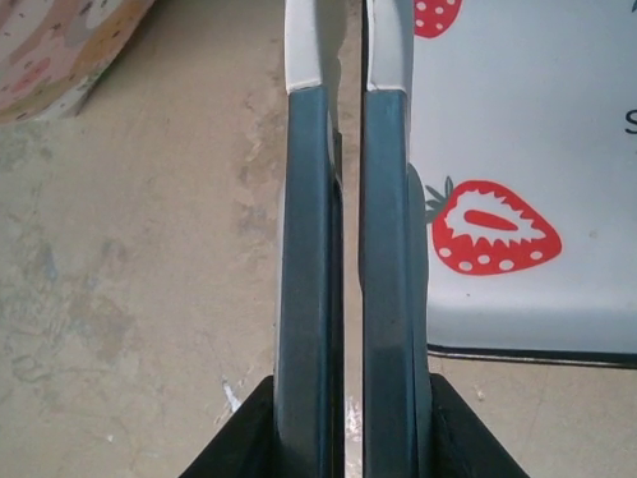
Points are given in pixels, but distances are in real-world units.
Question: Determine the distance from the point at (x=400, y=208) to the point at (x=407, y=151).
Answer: Approx. 1.1 centimeters.

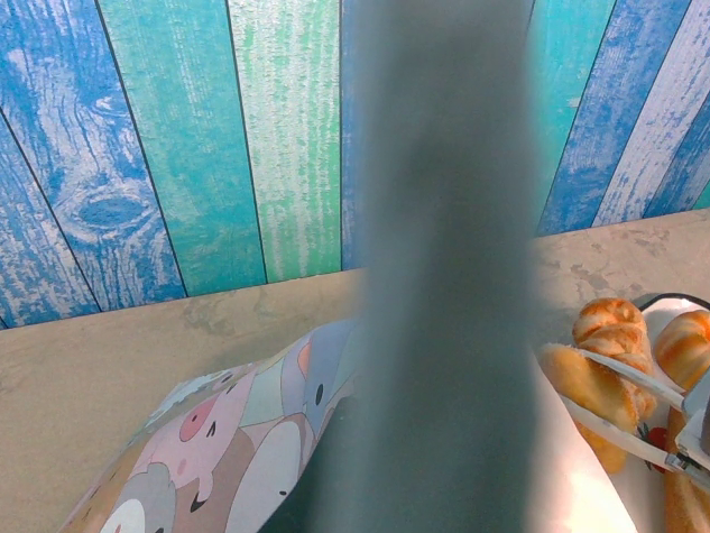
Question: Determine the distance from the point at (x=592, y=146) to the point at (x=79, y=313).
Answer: Approx. 64.9 centimeters.

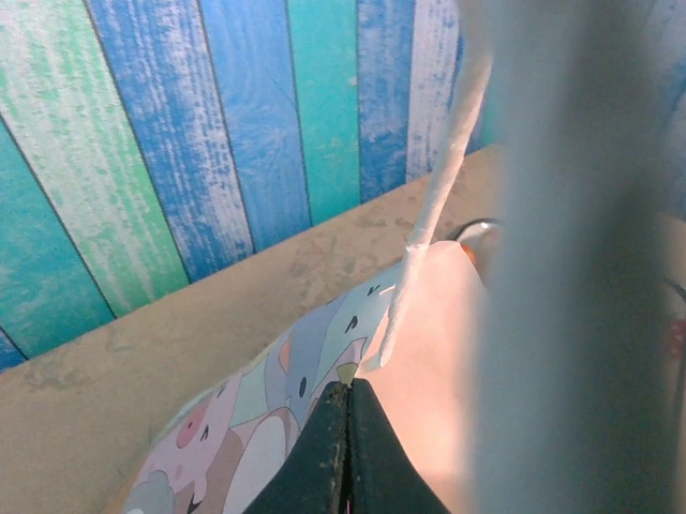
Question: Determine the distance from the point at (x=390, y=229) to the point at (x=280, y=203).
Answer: Approx. 15.8 centimeters.

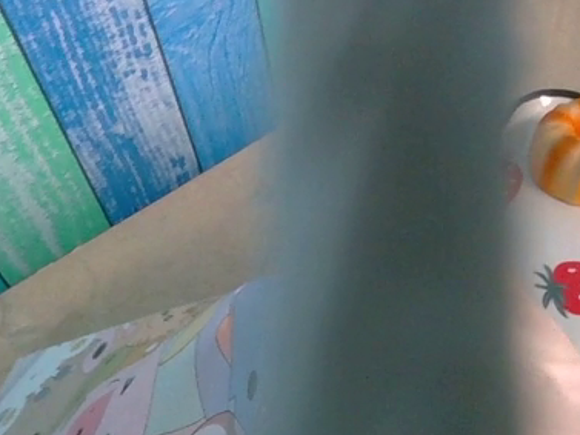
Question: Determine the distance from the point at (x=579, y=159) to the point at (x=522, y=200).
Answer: Approx. 5.4 centimeters.

